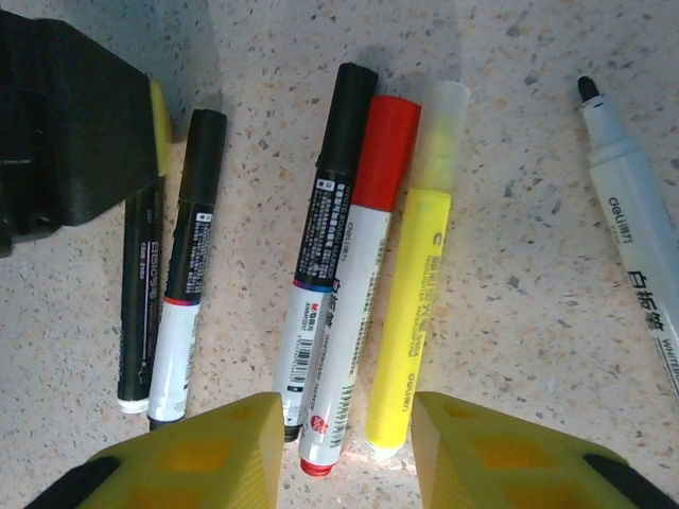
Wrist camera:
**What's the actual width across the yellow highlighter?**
1.4 cm.

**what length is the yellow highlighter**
13.3 cm.

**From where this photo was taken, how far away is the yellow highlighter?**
13.5 cm.

